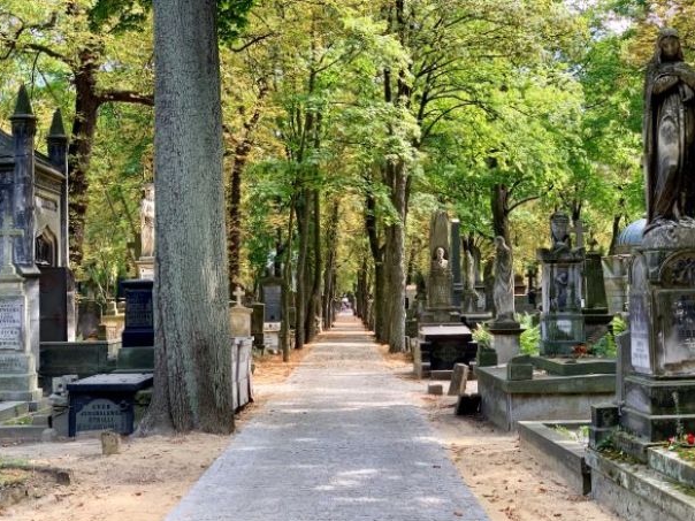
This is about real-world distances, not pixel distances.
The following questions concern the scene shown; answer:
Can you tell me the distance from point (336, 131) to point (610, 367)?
48.6 ft

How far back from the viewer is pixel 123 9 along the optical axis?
14.7 metres

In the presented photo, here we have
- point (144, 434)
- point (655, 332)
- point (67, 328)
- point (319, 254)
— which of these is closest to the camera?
point (655, 332)

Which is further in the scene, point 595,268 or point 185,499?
point 595,268

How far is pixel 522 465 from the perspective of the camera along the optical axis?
28.6 feet

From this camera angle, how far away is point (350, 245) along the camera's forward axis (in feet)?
159

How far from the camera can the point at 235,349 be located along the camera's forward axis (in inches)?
545

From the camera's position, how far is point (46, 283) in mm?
17531

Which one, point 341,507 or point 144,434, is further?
point 144,434

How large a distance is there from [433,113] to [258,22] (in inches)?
321

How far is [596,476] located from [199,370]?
18.7ft

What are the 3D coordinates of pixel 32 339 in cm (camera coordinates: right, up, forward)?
(-545, -138, 1455)

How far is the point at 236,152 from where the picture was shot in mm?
23676

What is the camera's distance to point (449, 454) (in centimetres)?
949

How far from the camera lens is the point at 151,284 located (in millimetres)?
13882

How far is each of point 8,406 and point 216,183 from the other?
498 centimetres

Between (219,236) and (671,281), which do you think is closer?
(671,281)

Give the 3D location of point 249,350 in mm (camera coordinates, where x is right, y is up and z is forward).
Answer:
(-1786, -1630, 15256)

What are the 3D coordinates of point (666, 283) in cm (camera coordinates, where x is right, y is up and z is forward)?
(259, -19, 682)

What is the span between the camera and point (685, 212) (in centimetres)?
709

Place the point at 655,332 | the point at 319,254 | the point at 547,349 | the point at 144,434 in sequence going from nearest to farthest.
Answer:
the point at 655,332, the point at 144,434, the point at 547,349, the point at 319,254

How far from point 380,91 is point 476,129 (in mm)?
3560

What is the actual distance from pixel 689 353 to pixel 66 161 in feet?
52.0
